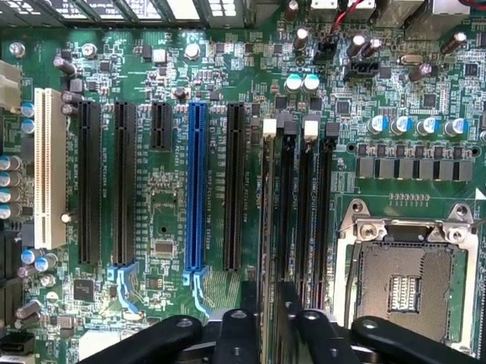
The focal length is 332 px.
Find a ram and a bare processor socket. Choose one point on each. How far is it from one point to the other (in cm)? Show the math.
Ram: at (267, 210), depth ≈ 18.3 cm
Bare processor socket: at (403, 288), depth ≈ 18.2 cm
Offset in the image plane ≈ 8.7 cm
Depth offset = 18.3 − 18.2 = 0.1 cm
Total distance = √(offset in the image plane² + depth offset²) = √(8.7² + 0.1²) = 8.7 cm
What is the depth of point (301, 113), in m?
0.181
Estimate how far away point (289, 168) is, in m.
0.180
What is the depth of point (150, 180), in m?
0.188
